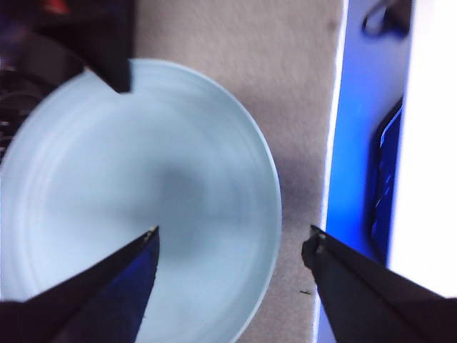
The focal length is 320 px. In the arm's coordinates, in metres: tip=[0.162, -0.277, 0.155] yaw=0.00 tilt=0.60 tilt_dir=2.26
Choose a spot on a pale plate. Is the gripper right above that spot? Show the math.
Pale plate: pixel (107, 215)
Where the gripper would land: (306, 219)
Error right in the picture ≈ -0.128 m
Error up in the picture ≈ 0.005 m
Picture right, in the arm's axes = (cos(yaw), sin(yaw)) = (cos(0.00), sin(0.00)) = (1.000, 0.000)
Picture up, in the arm's axes = (-sin(yaw), cos(yaw)) = (0.000, 1.000)
Move = error right × picture right + error up × picture up = -0.128 × (1.000, 0.000) + 0.005 × (0.000, 1.000) = (-0.128, 0.005) m
New position = tip + move = (0.162, -0.277) + (-0.128, 0.005) = (0.034, -0.272) m
Distance to move = √((-0.128)² + 0.005²) = 0.128 m
Lined up (within 0.02 m)? 0.128 ≥ 0.02, so no
